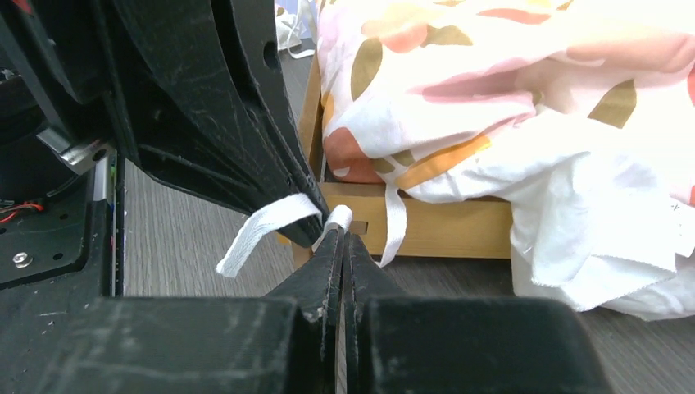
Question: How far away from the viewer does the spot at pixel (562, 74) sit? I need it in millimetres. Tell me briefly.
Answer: Looks like 157 millimetres.

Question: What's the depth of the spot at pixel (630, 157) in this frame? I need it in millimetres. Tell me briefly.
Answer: Its depth is about 137 millimetres.

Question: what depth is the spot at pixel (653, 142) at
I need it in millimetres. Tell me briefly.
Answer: About 158 millimetres from the camera.

